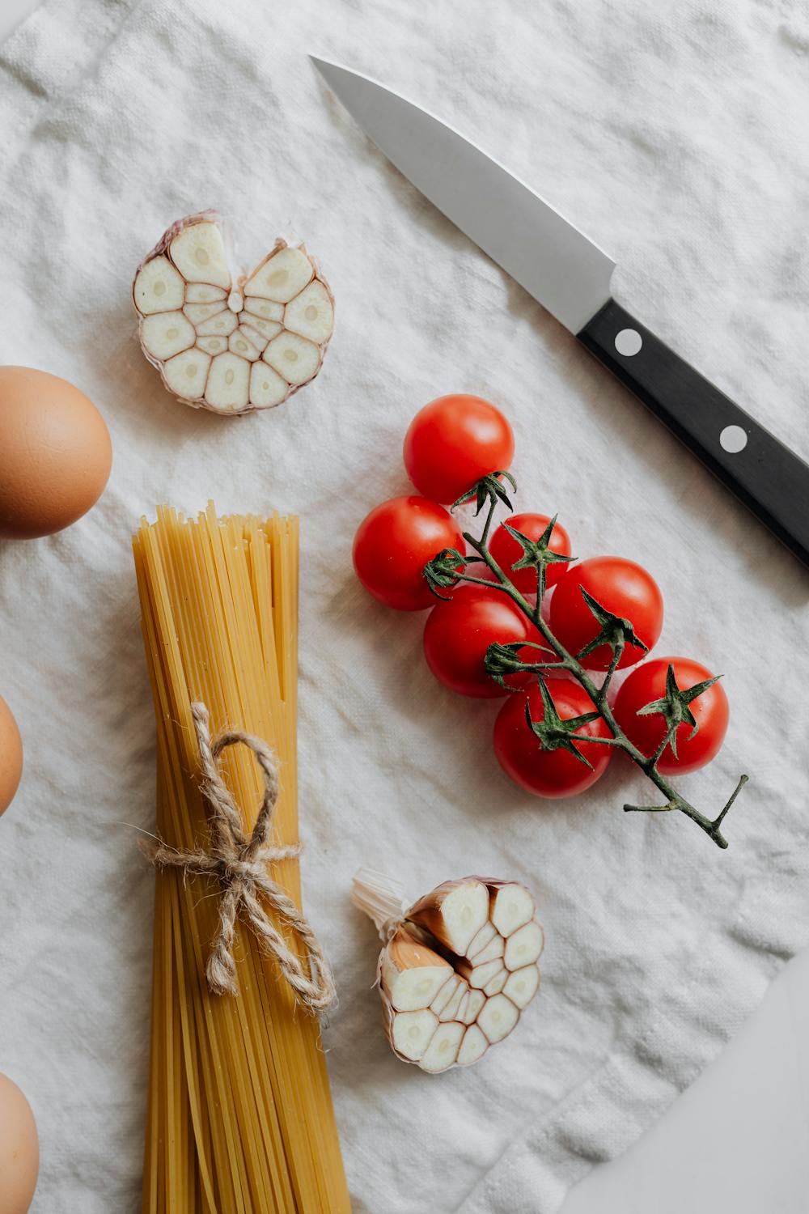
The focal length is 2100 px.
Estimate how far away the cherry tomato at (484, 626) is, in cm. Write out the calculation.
Endpoints: (506, 595), (444, 686)
Real size ≈ 2.8 cm
Size in pixels = sqrt((506 - 444)^2 + (686 - 595)^2) = 110 px
Depth = focal length * real size / size in pixels = 2100 * 2.8 / 110 = 53.5 cm
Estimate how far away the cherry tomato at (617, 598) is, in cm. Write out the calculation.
Endpoints: (549, 613), (663, 613)
Real size ≈ 2.9 cm
Size in pixels = 663 - 549 = 114 px
Depth = focal length * real size / size in pixels = 2100 * 2.9 / 114 = 53.4 cm
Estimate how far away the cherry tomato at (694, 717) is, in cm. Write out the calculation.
Endpoints: (673, 657), (672, 775)
Real size ≈ 3.0 cm
Size in pixels = sqrt((673 - 672)^2 + (775 - 657)^2) = 118 px
Depth = focal length * real size / size in pixels = 2100 * 3.0 / 118 = 53.4 cm
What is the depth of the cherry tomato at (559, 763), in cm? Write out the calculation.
Endpoints: (552, 676), (552, 799)
Real size ≈ 3.1 cm
Size in pixels = 799 - 676 = 123 px
Depth = focal length * real size / size in pixels = 2100 * 3.1 / 123 = 52.9 cm
